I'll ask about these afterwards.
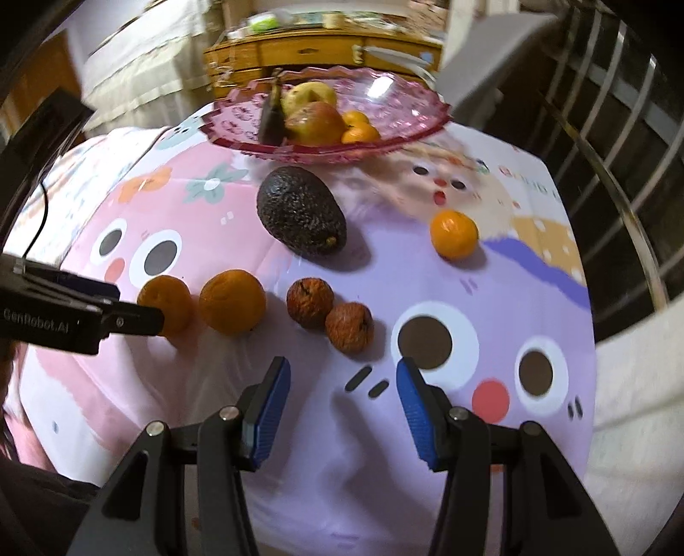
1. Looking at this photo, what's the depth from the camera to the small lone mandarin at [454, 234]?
18.1 cm
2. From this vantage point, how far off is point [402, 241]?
21.3 cm
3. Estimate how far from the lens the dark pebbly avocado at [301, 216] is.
16.9 cm
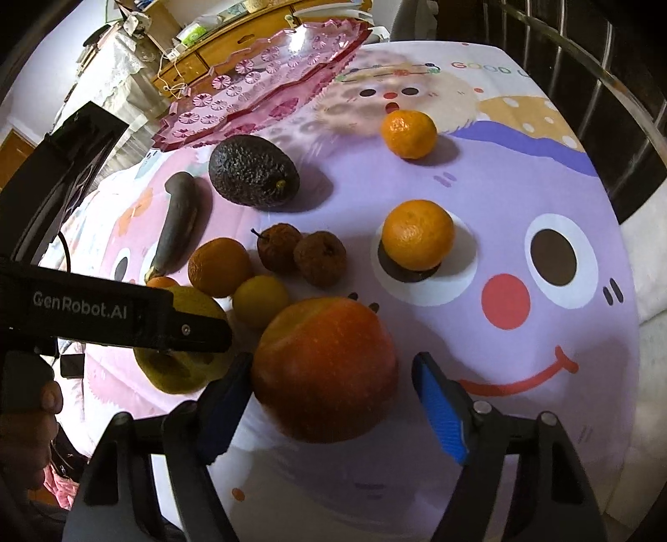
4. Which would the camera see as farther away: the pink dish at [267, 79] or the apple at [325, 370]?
The pink dish
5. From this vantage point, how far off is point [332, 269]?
14.1 cm
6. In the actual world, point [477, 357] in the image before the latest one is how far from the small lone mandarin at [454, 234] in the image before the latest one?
9.2 cm
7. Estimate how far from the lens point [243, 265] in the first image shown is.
20.1 cm
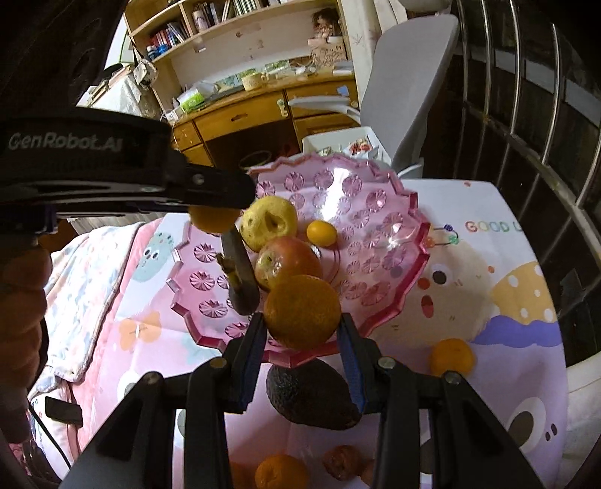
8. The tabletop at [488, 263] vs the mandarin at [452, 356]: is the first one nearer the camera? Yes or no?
No
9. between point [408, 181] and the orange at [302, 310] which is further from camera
Point [408, 181]
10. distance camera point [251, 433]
17.0 cm
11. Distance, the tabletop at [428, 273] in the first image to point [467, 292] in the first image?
3.5 cm
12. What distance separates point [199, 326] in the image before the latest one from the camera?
11.2 cm
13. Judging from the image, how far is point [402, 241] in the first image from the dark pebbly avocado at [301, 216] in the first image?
9.0 cm
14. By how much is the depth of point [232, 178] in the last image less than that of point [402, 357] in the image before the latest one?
3.2 cm
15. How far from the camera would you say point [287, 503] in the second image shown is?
12.4 cm
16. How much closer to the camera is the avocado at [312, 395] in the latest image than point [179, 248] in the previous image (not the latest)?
6.4 cm
